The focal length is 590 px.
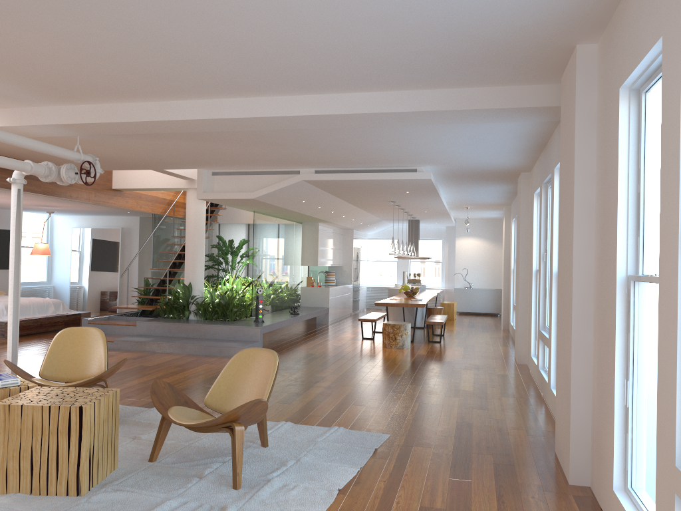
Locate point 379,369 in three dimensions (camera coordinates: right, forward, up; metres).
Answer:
(0.50, 7.65, -1.48)

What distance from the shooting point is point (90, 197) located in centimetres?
966

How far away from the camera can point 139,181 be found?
399 inches

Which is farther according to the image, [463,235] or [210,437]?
[463,235]

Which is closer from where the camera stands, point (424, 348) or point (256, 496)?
point (256, 496)

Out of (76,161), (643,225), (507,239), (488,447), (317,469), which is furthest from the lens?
(507,239)

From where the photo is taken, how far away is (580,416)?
12.2 feet

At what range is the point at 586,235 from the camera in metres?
3.74

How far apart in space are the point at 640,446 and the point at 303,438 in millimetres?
2483

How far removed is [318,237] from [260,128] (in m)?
7.74

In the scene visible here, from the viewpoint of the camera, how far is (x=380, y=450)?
433cm

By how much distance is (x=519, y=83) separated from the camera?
15.1ft

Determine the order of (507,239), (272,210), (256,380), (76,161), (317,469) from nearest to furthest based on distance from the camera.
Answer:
1. (317,469)
2. (256,380)
3. (76,161)
4. (272,210)
5. (507,239)

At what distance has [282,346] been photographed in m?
9.48

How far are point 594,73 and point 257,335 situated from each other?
21.0 feet

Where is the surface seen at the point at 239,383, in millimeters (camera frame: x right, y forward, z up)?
(-725, 4216, -915)

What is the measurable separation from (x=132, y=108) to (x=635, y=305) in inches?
176

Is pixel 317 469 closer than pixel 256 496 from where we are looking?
No

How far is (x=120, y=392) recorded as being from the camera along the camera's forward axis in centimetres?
604

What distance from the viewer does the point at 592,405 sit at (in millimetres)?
3698

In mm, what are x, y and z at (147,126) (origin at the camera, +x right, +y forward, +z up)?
(-1836, 5605, 1223)

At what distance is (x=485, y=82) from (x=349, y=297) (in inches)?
433

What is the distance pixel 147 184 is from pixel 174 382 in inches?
183
